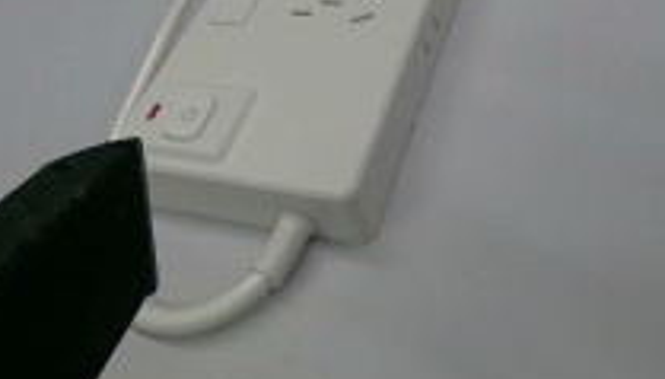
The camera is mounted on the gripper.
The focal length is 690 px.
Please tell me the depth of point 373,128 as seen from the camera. The camera is 7.9 in from point 373,128.
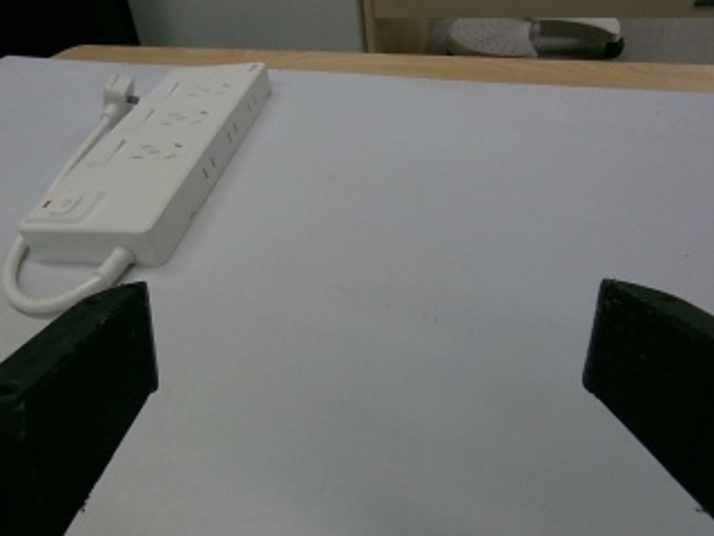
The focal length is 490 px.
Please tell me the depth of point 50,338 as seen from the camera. The camera is 2.8 in from point 50,338.
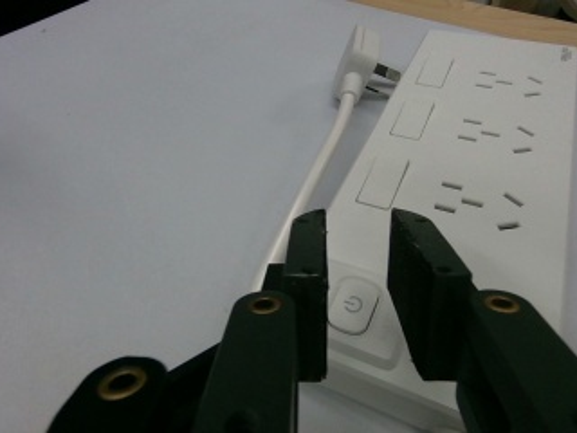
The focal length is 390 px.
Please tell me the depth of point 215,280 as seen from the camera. The camera is 6.7 in from point 215,280.
